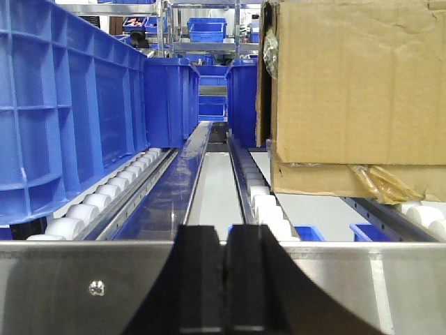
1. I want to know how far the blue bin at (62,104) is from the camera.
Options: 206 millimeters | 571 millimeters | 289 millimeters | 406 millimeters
289 millimeters
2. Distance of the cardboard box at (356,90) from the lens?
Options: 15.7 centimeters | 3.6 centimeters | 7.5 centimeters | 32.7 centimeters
32.7 centimeters
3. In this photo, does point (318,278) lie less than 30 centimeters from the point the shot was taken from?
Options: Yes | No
Yes
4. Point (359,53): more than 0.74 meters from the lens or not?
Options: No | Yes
No
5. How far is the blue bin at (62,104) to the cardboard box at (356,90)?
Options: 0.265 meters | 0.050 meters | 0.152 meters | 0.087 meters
0.265 meters
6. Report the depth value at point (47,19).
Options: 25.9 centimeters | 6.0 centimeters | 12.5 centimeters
25.9 centimeters
